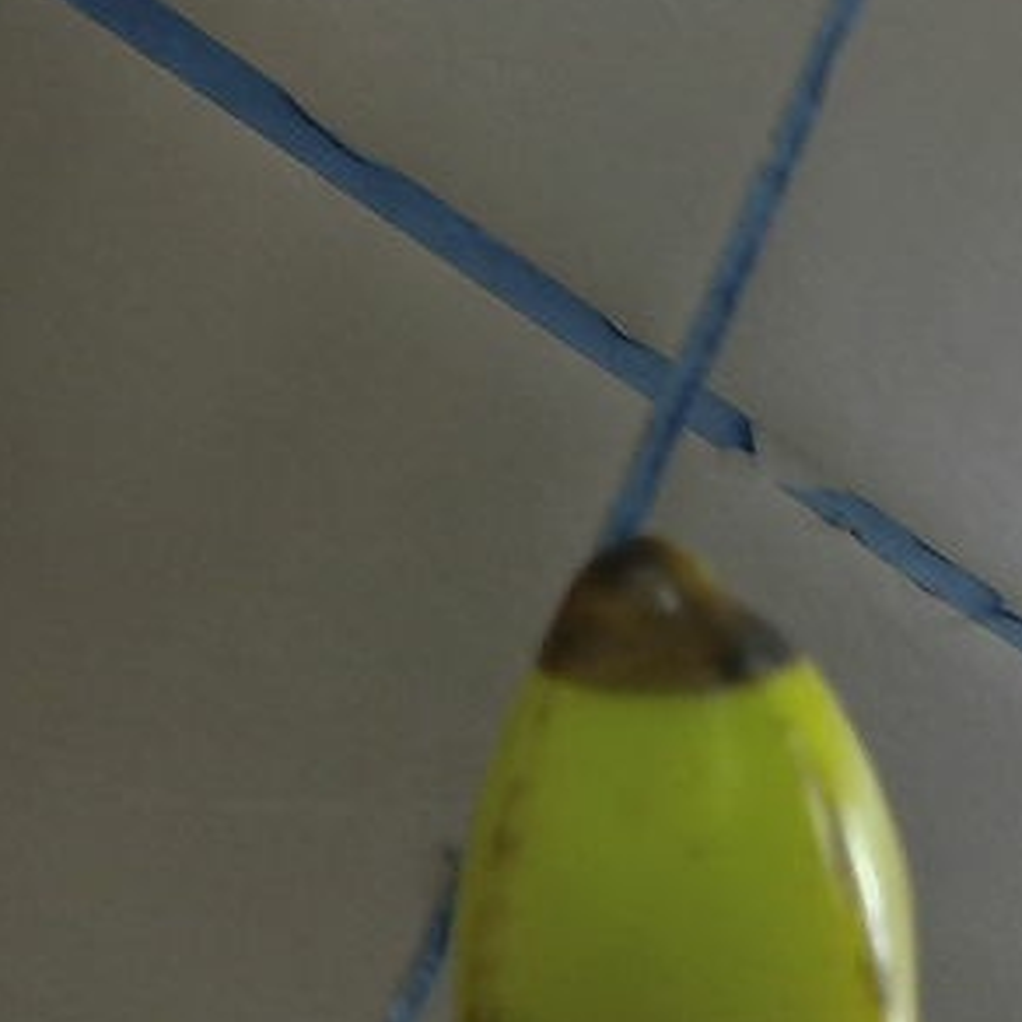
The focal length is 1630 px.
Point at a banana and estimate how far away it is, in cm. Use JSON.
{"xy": [687, 915], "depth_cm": 15.0}
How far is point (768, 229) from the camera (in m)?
0.376
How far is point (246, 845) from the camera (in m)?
0.311
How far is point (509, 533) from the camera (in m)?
0.341
